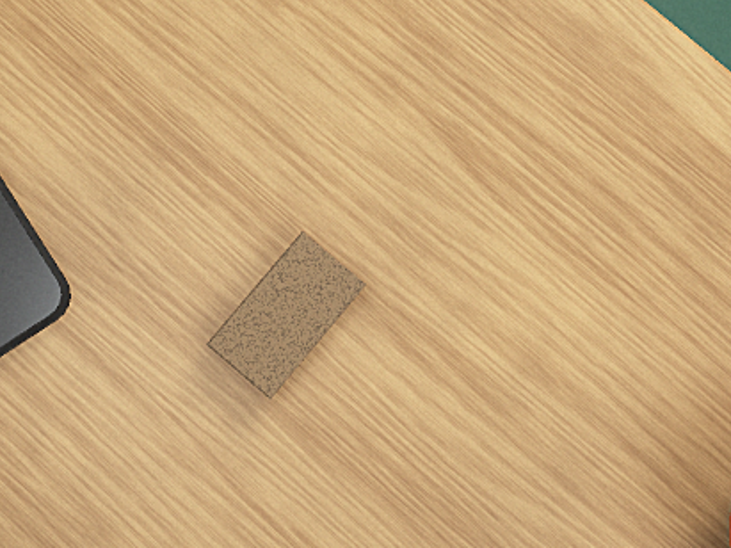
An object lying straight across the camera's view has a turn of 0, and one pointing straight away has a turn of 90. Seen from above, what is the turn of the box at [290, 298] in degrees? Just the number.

50

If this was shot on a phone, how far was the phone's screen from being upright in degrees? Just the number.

84

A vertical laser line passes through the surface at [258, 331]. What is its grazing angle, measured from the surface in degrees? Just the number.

90

